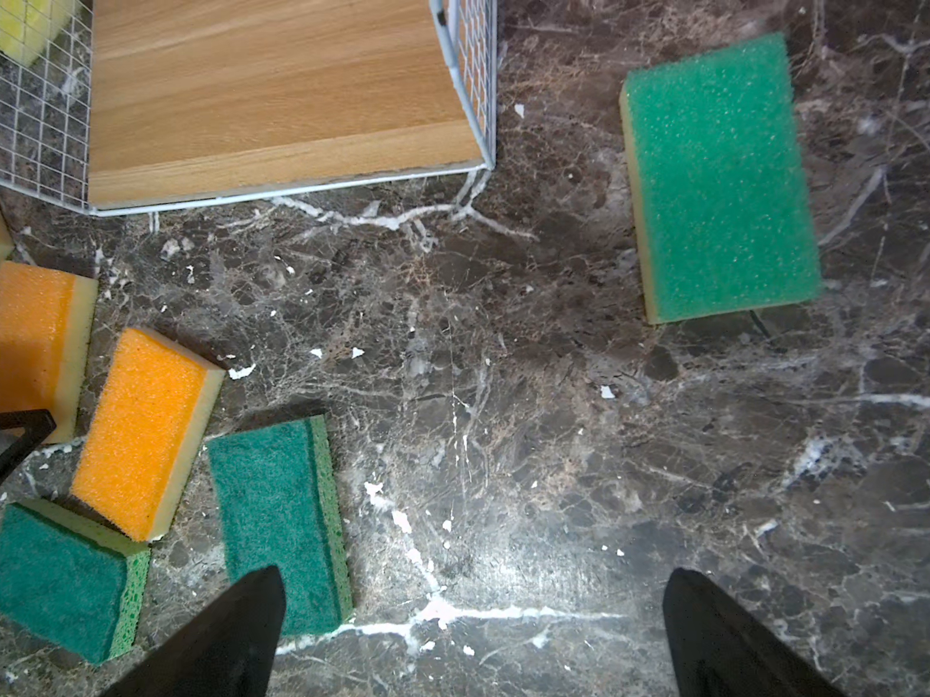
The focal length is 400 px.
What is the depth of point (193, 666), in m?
0.066
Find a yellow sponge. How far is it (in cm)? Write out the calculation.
Pixel: (163, 384)
Edge pixels: (113, 522), (176, 344)
Size in the image = √((176 − 113)² + (522 − 344)²) = 189 px
Real size ≈ 12.0 cm
Depth = focal length × real size ÷ size in the image = 400 × 12.0 ÷ 189 = 25.4 cm
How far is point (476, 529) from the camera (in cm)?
23.0
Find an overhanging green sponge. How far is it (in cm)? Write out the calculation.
Pixel: (272, 469)
Edge pixels: (223, 539), (340, 521)
Size in the image = √((340 − 223)² + (539 − 521)²) = 118 px
Real size ≈ 7.3 cm
Depth = focal length × real size ÷ size in the image = 400 × 7.3 ÷ 118 = 24.7 cm
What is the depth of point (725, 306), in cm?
18.7
